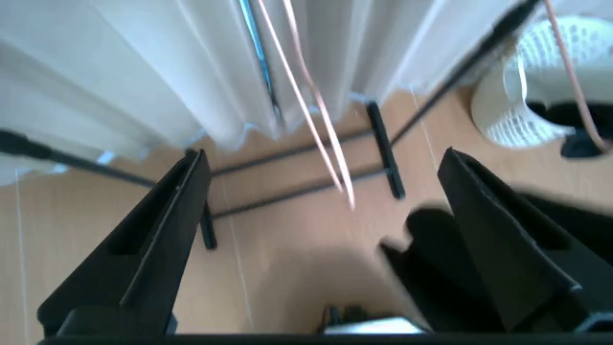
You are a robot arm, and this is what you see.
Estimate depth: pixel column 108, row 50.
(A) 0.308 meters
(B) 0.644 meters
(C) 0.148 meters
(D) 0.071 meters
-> B
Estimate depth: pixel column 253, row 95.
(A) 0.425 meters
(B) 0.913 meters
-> B
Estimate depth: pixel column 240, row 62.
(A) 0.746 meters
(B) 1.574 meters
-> A
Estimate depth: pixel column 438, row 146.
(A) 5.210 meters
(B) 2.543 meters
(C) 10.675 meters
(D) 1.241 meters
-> D
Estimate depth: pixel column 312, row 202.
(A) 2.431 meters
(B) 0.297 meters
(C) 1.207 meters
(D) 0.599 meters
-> C
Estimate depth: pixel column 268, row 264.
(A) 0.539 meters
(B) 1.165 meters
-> B
